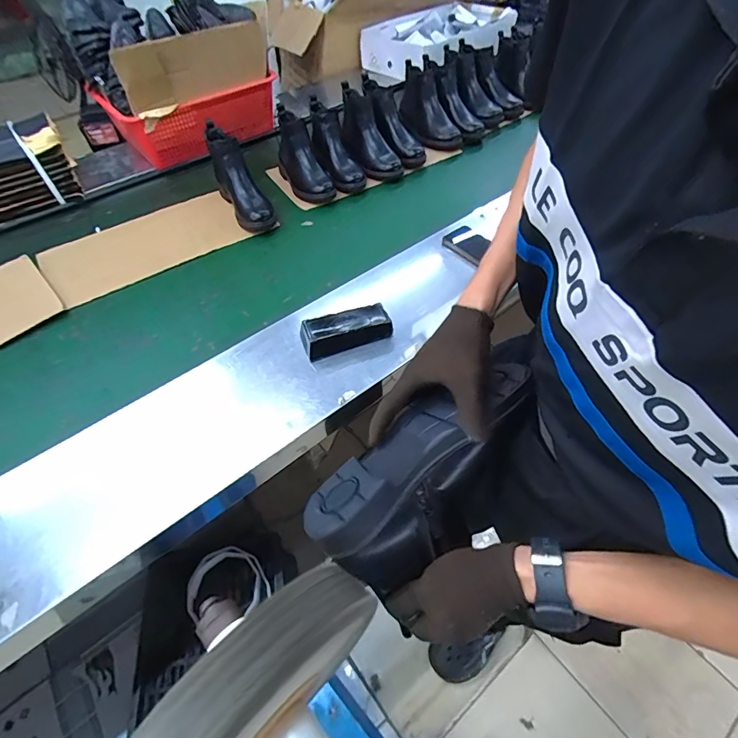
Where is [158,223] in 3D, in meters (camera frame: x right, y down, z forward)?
(-0.524, -0.361, 1.040)

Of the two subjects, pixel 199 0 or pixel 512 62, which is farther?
pixel 512 62

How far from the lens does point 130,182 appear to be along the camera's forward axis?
43.58 inches

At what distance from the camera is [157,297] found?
86.0cm

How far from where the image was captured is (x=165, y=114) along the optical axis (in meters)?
1.035

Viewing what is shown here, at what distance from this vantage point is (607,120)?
21.6 centimetres

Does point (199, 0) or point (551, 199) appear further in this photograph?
point (199, 0)

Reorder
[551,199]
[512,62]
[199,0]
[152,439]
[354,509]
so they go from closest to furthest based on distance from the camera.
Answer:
[551,199] → [354,509] → [152,439] → [199,0] → [512,62]

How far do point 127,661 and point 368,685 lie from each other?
60.8 centimetres

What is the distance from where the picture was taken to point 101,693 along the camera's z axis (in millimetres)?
1047

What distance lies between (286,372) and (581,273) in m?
0.544

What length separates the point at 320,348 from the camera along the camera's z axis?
72.5 cm

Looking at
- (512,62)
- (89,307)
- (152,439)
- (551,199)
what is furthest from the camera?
(512,62)

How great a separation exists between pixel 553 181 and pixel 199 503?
0.567 metres

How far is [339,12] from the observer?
4.376ft

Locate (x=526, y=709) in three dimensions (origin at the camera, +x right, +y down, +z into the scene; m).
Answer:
(0.377, 0.814, 1.040)

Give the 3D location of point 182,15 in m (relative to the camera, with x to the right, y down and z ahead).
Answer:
(-0.440, -0.833, 0.973)

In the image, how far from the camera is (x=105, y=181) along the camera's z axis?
1076 mm

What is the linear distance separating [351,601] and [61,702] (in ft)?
3.702

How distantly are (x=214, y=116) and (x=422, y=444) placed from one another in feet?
3.629

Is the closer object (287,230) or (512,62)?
(287,230)

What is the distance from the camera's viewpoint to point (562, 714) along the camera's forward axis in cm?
103.6

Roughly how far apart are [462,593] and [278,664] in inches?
6.34
